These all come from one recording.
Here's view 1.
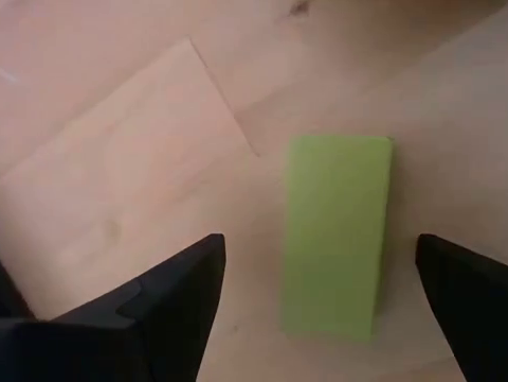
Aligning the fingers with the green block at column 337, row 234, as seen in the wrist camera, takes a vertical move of one centimetre up.
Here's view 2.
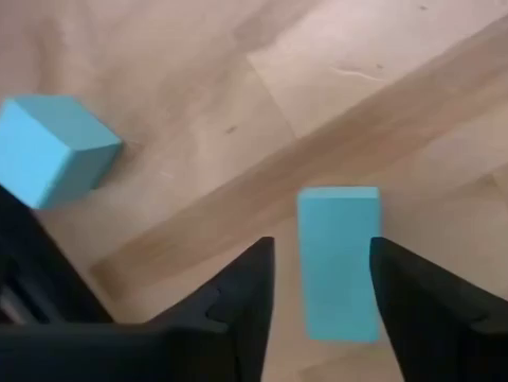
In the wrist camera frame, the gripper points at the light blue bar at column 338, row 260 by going down.
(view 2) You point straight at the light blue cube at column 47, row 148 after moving nine centimetres to the left and three centimetres up.
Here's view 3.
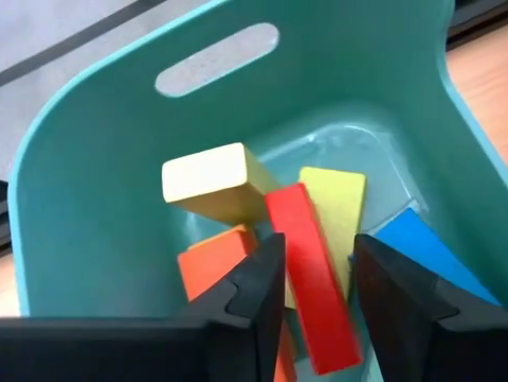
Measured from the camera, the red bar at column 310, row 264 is eleven centimetres away.
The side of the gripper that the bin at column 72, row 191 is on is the left.
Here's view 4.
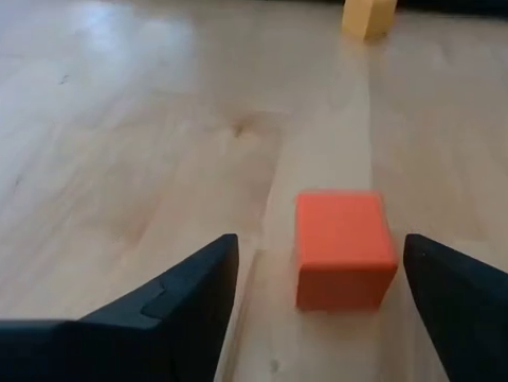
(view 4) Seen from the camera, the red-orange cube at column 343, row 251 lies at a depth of nine centimetres.
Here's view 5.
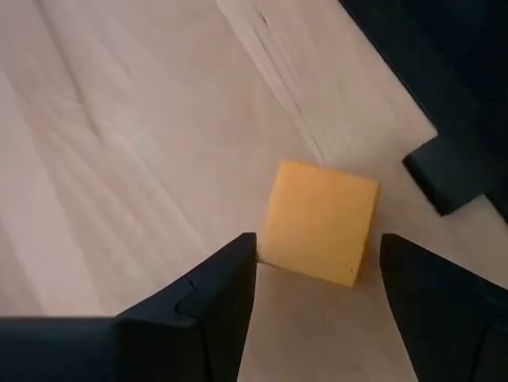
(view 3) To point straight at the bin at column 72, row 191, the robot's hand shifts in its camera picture up.
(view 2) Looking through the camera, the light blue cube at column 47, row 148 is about twelve centimetres away.
